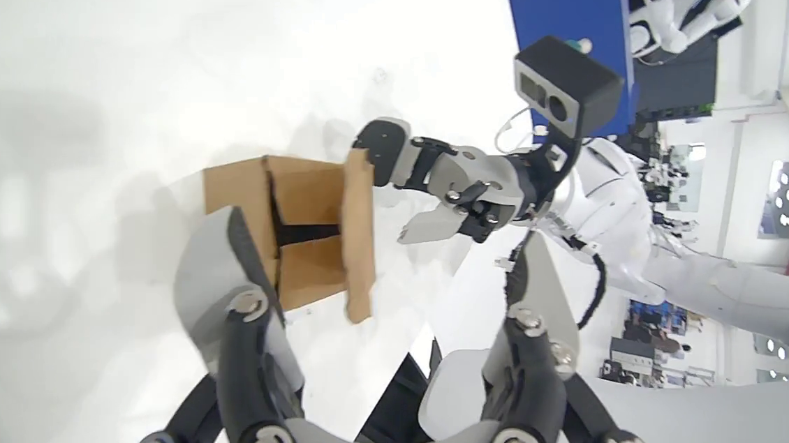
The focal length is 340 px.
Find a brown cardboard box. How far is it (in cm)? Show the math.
Location: (308, 213)
Opposite edges: (287, 157), (295, 307)
Apparent size = √((295 − 287)² + (307 − 157)²) = 150 px
Actual size ≈ 8.4 cm
Depth = focal length × actual size / apparent size = 340 × 8.4 / 150 = 19.0 cm
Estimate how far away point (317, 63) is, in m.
0.286
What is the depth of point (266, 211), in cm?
17.1
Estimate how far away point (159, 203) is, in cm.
20.2
